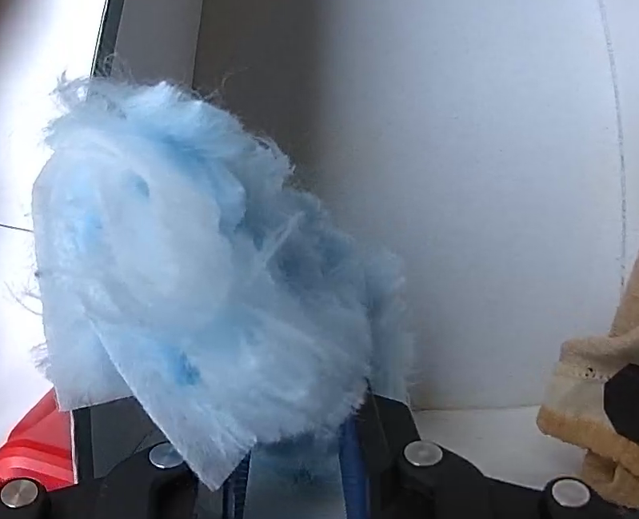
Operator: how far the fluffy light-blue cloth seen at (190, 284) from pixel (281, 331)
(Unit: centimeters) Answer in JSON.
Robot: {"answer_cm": 1.6}
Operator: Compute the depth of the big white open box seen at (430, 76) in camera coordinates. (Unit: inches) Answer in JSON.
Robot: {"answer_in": 7.5}
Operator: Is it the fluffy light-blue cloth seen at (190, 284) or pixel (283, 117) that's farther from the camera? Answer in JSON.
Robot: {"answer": "pixel (283, 117)"}
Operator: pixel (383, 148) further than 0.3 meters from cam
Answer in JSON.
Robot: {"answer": false}
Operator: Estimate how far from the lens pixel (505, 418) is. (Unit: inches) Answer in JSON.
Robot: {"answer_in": 7.4}
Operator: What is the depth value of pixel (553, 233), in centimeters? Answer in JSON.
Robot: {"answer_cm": 19.5}
